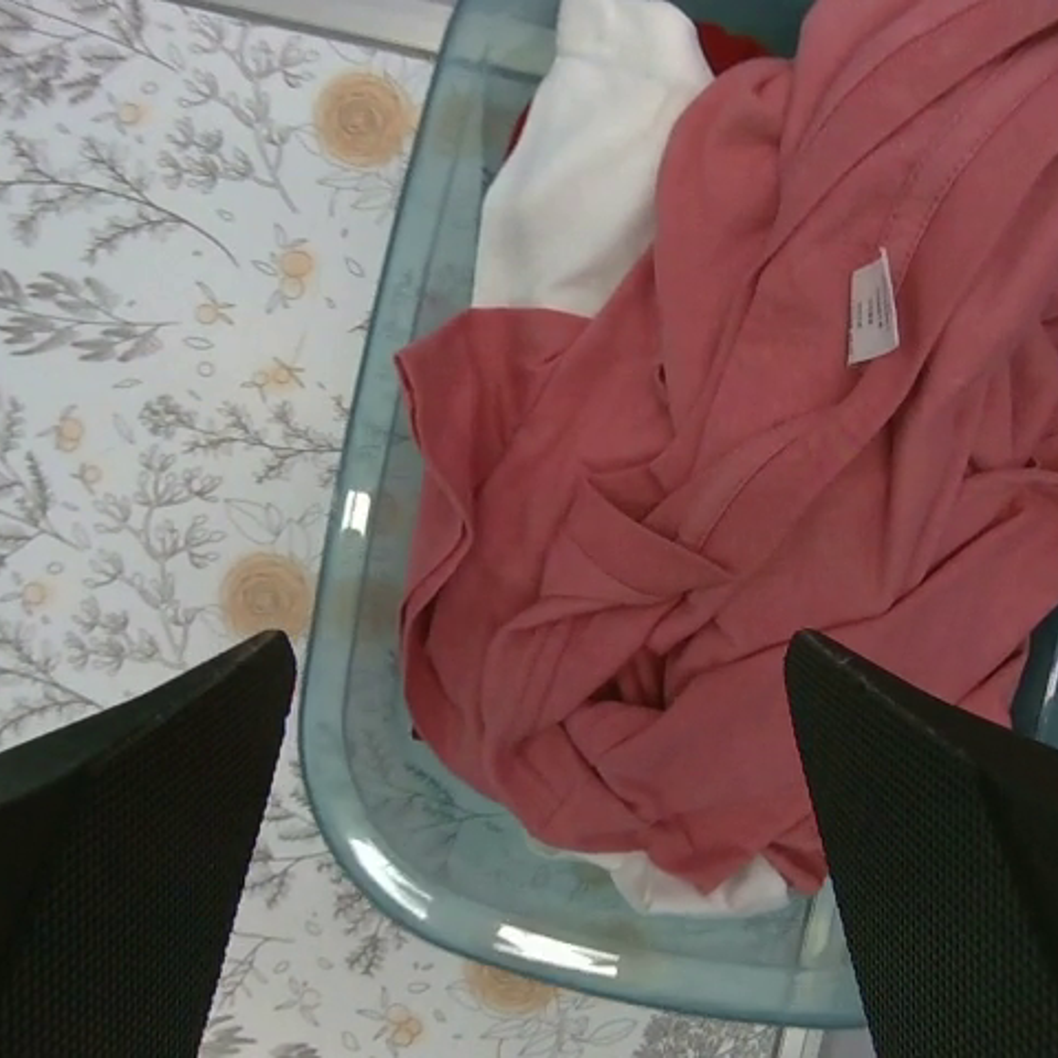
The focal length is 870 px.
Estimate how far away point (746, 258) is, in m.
0.260
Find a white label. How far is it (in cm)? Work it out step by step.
Position in the image: (876, 336)
Edge pixels: (873, 263), (873, 358)
Span in the image = 358 - 263 = 95 px
Physical span ≈ 2.5 cm
Distance = focal length * physical span / span in the image = 870 * 2.5 / 95 = 22.9 cm
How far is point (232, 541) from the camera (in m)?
0.355
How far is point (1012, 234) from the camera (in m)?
0.222
